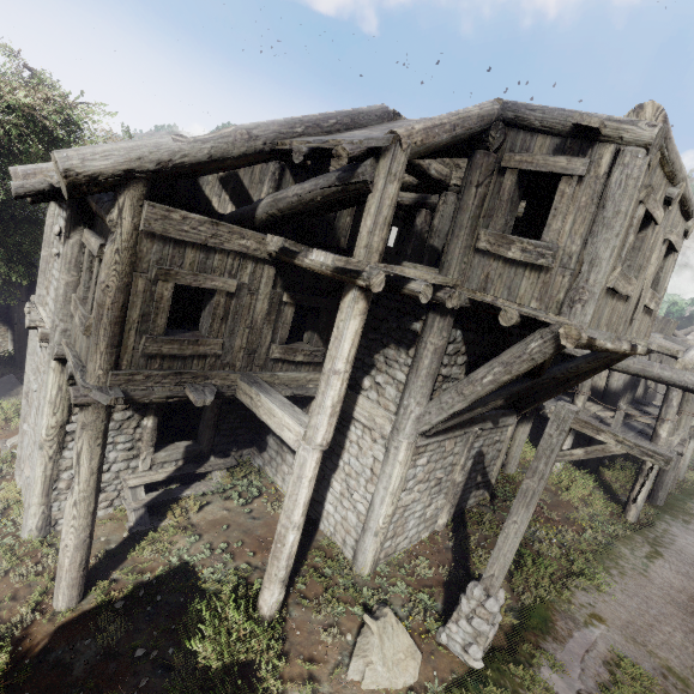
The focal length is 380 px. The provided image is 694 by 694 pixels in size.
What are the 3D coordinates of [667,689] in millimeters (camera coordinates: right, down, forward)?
(5613, 6010, 6512)

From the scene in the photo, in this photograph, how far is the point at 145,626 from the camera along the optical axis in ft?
20.9

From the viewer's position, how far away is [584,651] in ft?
22.6

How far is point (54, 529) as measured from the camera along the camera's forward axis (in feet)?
27.1

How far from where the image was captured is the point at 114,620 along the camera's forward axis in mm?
6437

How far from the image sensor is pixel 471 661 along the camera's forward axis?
6426 mm

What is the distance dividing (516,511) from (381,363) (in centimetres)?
358

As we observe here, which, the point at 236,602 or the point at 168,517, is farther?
the point at 168,517

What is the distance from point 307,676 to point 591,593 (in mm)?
6592

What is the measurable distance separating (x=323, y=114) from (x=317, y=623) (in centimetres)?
919

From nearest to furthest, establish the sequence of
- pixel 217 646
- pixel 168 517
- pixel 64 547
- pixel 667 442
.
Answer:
pixel 217 646, pixel 64 547, pixel 168 517, pixel 667 442

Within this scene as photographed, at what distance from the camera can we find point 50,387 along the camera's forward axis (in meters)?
7.45

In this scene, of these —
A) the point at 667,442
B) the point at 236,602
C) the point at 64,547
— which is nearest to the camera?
the point at 64,547

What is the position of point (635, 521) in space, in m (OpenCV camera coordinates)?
(9.17, 5.56, 11.97)

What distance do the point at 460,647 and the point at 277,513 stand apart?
15.8ft

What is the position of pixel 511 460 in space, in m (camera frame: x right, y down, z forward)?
(5.64, 3.91, 13.01)

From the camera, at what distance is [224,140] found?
234 inches

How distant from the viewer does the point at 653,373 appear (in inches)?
470

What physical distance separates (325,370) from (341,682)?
4962 millimetres

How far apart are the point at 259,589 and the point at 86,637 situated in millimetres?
2799

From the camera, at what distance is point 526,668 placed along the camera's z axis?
6.24 metres

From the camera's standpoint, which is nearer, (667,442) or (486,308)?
(486,308)
